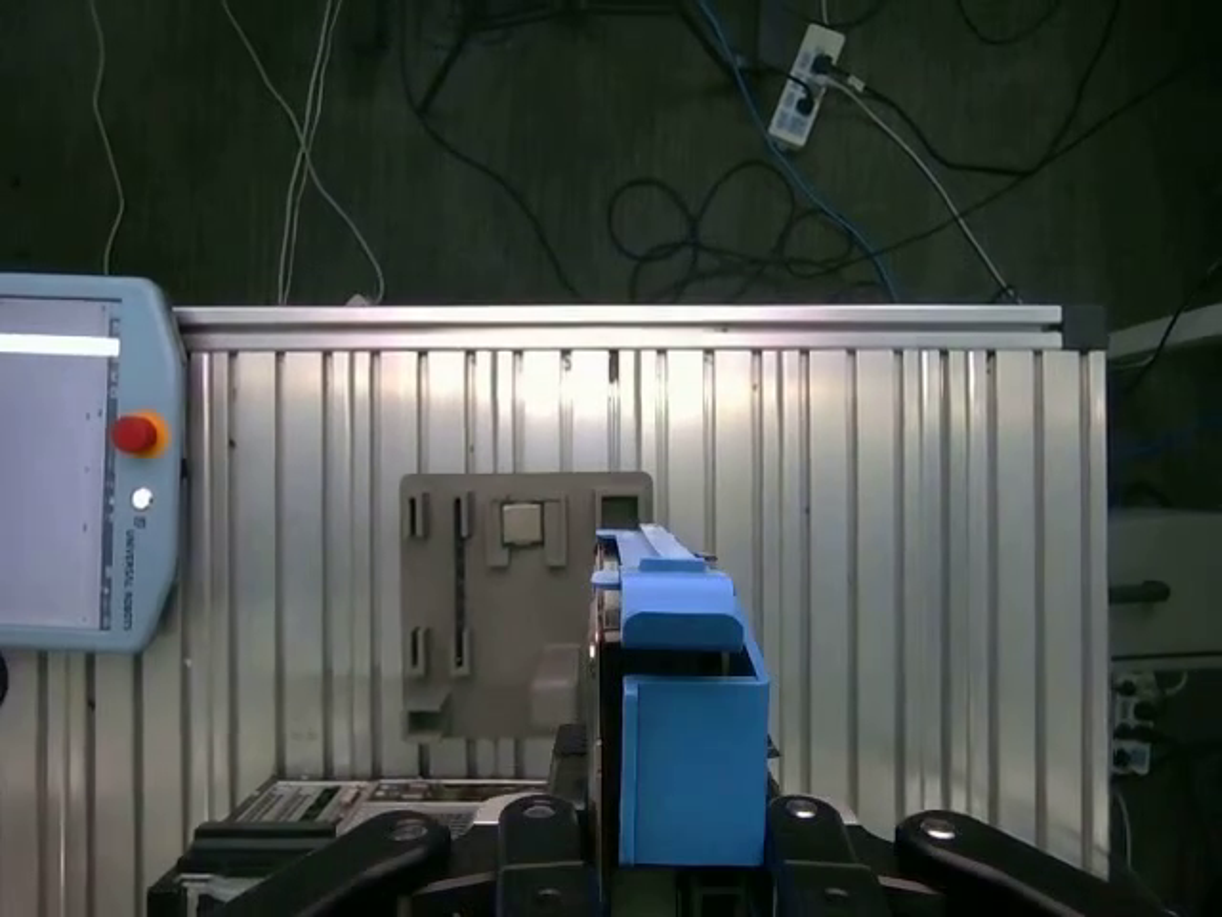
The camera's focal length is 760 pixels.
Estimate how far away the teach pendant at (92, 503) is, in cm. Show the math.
True span ≈ 29.5 cm
Edges: (92, 277), (92, 650)
Span in the image = 650 - 277 = 373 px
Distance = focal length · true span / span in the image = 760 · 29.5 / 373 = 60.1 cm
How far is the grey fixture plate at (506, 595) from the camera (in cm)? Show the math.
True span ≈ 21.8 cm
Edges: (526, 474), (526, 738)
Span in the image = 738 - 474 = 264 px
Distance = focal length · true span / span in the image = 760 · 21.8 / 264 = 62.8 cm
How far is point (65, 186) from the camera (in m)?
1.486
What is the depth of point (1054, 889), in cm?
9.7
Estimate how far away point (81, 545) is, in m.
0.593
